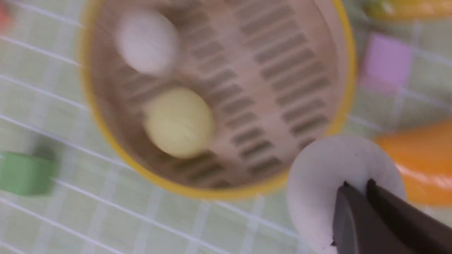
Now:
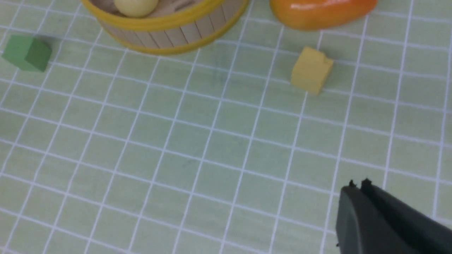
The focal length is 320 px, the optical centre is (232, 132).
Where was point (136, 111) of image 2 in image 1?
out of view
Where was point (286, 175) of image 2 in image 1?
out of view
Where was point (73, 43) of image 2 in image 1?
[88, 158]
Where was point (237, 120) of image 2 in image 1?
out of view
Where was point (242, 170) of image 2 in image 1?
out of view
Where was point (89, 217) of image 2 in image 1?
out of view
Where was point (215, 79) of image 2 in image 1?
[284, 247]
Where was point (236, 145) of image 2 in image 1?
out of view
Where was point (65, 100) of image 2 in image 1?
[78, 244]
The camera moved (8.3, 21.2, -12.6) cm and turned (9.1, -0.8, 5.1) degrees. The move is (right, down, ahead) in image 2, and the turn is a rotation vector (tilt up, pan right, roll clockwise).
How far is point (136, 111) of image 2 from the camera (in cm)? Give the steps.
Same point in image 1: out of view, so can't triangulate
Depth: about 40.0 cm
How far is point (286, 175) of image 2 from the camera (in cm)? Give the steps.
Same point in image 1: out of view, so can't triangulate
Depth: about 34.9 cm
